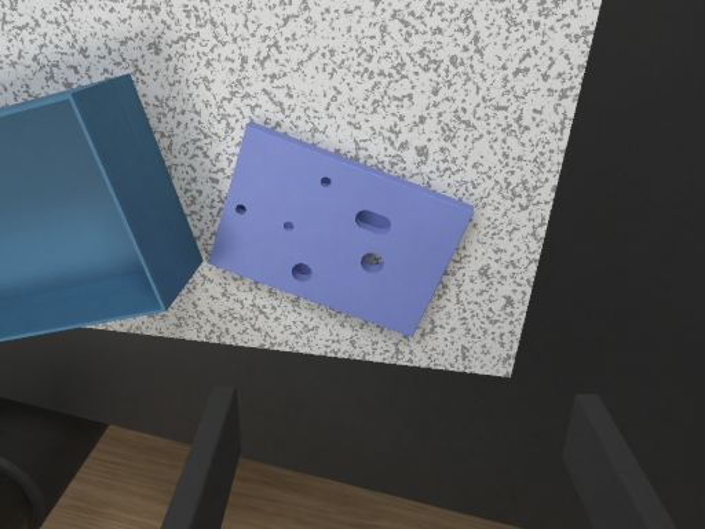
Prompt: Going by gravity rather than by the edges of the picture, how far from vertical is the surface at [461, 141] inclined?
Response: 90°

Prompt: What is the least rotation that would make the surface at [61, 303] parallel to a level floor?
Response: 90°

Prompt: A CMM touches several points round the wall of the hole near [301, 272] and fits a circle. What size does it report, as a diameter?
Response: 0.011 m

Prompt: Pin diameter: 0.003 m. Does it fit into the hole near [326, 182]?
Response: Yes

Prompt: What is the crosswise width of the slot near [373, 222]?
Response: 0.010 m

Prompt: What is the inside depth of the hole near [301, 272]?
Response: 0.008 m

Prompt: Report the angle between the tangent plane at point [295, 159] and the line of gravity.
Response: 90°

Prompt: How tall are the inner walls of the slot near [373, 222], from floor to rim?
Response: 0.008 m

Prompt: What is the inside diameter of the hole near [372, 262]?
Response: 0.012 m

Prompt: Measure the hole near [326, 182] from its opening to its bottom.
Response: 0.005 m

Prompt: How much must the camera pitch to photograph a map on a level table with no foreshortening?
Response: 27°

